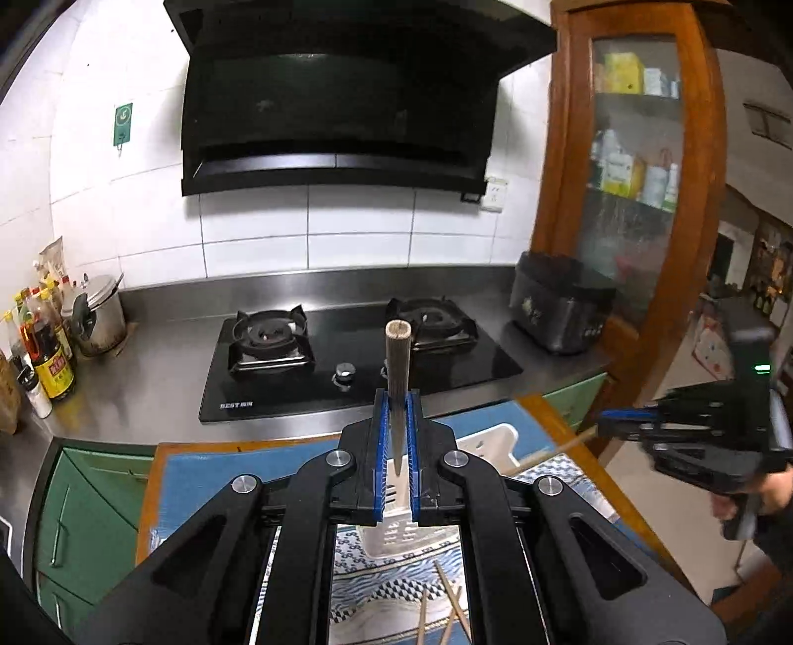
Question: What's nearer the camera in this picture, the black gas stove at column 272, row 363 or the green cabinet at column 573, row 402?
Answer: The black gas stove.

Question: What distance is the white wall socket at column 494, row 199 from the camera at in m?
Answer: 0.985 m.

